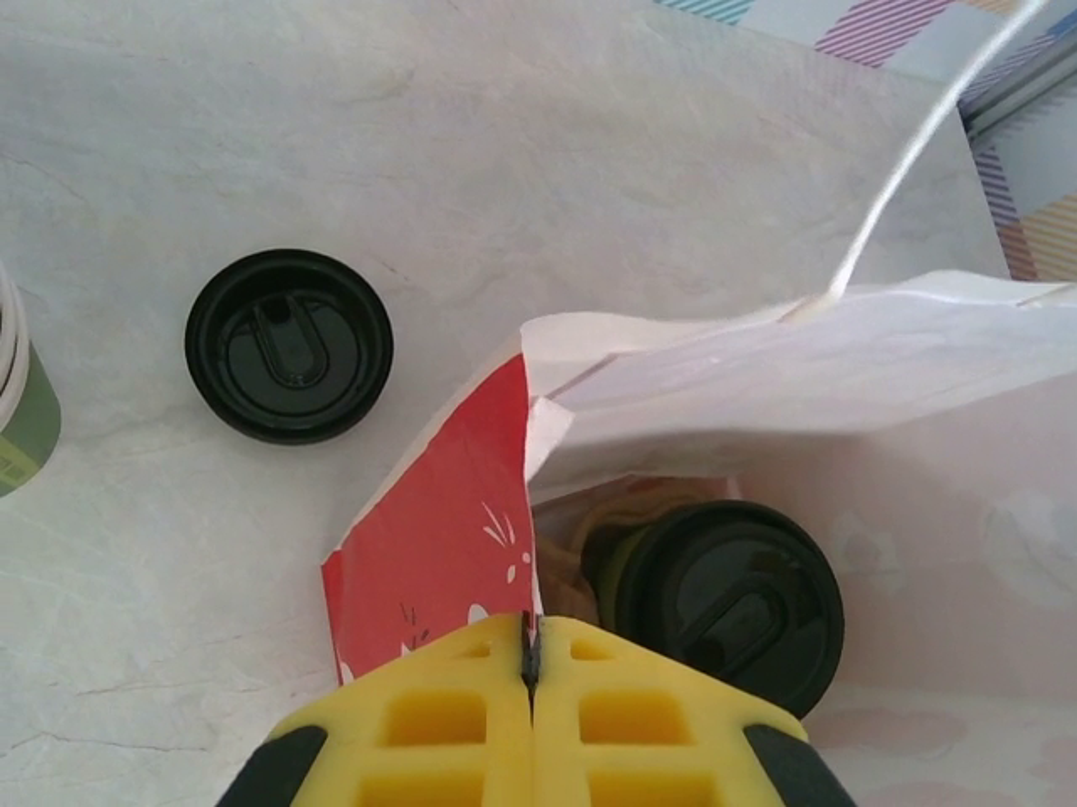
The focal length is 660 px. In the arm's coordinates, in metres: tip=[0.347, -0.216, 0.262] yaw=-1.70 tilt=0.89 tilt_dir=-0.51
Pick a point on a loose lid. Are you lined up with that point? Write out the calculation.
Loose lid: at (291, 347)
Spot straight below the gripper: (309, 649)
Offset right in the picture ≈ -0.025 m
Offset up in the picture ≈ 0.137 m
Picture right, in the arm's axes = (cos(yaw), sin(yaw)) = (cos(-1.70), sin(-1.70)) = (-0.129, -0.992)
Picture up, in the arm's axes = (-sin(yaw), cos(yaw)) = (0.992, -0.129)
Move = offset right · picture right + offset up · picture up = -0.025 · (-0.129, -0.992) + 0.137 · (0.992, -0.129) = (0.139, 0.007) m
Target = tip + move = (0.347, -0.216) + (0.139, 0.007) = (0.486, -0.209) m
Length of the move = √(0.139² + 0.007²) = 0.139 m
Lined up (within 0.02 m)? 0.139 ≥ 0.02, so no
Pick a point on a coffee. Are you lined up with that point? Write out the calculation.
Coffee: at (734, 597)
Spot straight below the gripper: (309, 649)
Offset right in the picture ≈ 0.138 m
Offset up in the picture ≈ 0.018 m
Picture right, in the arm's axes = (cos(yaw), sin(yaw)) = (cos(-1.70), sin(-1.70)) = (-0.129, -0.992)
Picture up, in the arm's axes = (-sin(yaw), cos(yaw)) = (0.992, -0.129)
Move = offset right · picture right + offset up · picture up = 0.138 · (-0.129, -0.992) + 0.018 · (0.992, -0.129) = (0.000, -0.139) m
Target = tip + move = (0.347, -0.216) + (0.000, -0.139) = (0.347, -0.355) m
Length of the move = √(0.000² + (-0.139)²) = 0.139 m
Lined up (within 0.02 m)? 0.139 ≥ 0.02, so no
